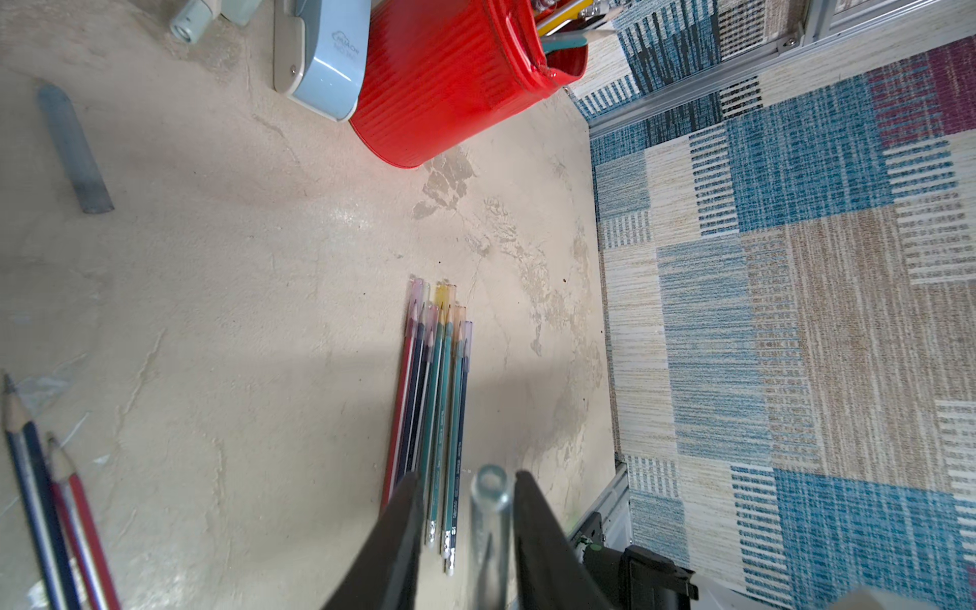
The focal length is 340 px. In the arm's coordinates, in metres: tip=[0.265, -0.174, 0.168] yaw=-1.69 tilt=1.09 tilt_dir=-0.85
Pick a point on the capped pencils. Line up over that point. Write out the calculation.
Capped pencils: at (433, 397)
Where the gripper would land: (254, 442)
Error right in the picture ~ 0.129 m
Error up in the picture ~ 0.021 m
Picture right, in the arm's axes = (cos(yaw), sin(yaw)) = (cos(-1.69), sin(-1.69)) = (-0.119, -0.993)
Picture up, in the arm's axes = (-sin(yaw), cos(yaw)) = (0.993, -0.119)
Move = error right * picture right + error up * picture up = 0.129 * (-0.119, -0.993) + 0.021 * (0.993, -0.119) = (0.006, -0.131) m
New position = tip + move = (0.265, -0.174) + (0.006, -0.131) = (0.271, -0.305) m
Distance to move = sqrt(0.006**2 + (-0.131)**2) = 0.131 m
Lined up to begin with (within 0.02 m)? 0.131 >= 0.02, so no
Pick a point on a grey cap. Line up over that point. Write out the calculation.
Grey cap: at (73, 149)
Where the gripper would land: (254, 442)
Error right in the picture ~ -0.087 m
Error up in the picture ~ 0.114 m
Picture right, in the arm's axes = (cos(yaw), sin(yaw)) = (cos(-1.69), sin(-1.69)) = (-0.119, -0.993)
Picture up, in the arm's axes = (-sin(yaw), cos(yaw)) = (0.993, -0.119)
Move = error right * picture right + error up * picture up = -0.087 * (-0.119, -0.993) + 0.114 * (0.993, -0.119) = (0.124, 0.073) m
New position = tip + move = (0.265, -0.174) + (0.124, 0.073) = (0.389, -0.101) m
Distance to move = sqrt(0.124**2 + 0.073**2) = 0.144 m
Lined up to begin with (within 0.02 m)? 0.144 >= 0.02, so no
